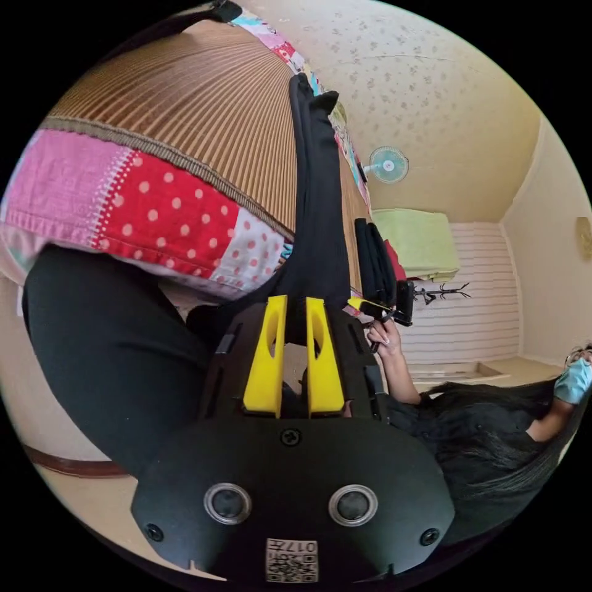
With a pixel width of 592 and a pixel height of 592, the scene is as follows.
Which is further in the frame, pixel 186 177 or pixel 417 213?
pixel 417 213

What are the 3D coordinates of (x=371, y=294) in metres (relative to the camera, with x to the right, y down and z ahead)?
(0.316, -0.041, 0.722)

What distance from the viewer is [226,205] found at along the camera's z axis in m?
0.147

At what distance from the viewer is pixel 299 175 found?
0.270m

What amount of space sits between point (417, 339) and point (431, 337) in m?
0.228

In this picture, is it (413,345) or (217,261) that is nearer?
(217,261)

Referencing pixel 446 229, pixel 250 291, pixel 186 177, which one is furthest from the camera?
pixel 446 229

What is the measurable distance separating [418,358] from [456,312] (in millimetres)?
909

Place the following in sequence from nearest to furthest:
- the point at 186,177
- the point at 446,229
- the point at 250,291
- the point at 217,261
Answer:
the point at 186,177 < the point at 217,261 < the point at 250,291 < the point at 446,229

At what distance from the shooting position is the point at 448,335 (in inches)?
78.79

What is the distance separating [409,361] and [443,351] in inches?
22.21

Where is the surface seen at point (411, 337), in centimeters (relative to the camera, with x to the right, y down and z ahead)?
(170.7, 50.1, 229.7)

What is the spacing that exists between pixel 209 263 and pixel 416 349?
2914mm

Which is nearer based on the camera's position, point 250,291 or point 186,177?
point 186,177

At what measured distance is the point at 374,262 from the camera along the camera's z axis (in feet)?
2.292

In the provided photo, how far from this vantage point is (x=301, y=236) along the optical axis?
0.863 ft

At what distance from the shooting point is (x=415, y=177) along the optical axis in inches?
57.07

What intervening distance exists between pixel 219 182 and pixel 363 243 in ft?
2.248

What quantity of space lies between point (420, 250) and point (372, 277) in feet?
6.363

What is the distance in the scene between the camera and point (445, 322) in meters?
2.030

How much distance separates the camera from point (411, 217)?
78.22 inches

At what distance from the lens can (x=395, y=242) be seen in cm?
209.0

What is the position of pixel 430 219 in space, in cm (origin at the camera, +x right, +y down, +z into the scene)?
(187.2, -120.3, 188.1)
